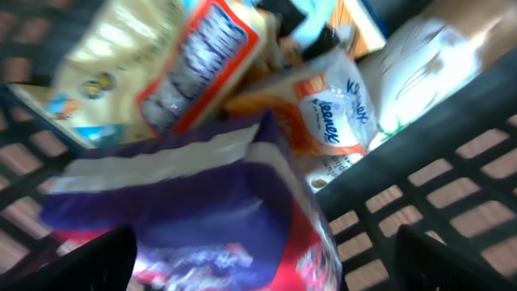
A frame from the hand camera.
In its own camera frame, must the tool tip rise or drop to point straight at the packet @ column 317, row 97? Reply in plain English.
Up, as the camera sees it.
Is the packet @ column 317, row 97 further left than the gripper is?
No.
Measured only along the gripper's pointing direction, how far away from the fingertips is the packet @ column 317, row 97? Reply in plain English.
5.4 cm in the pointing direction.
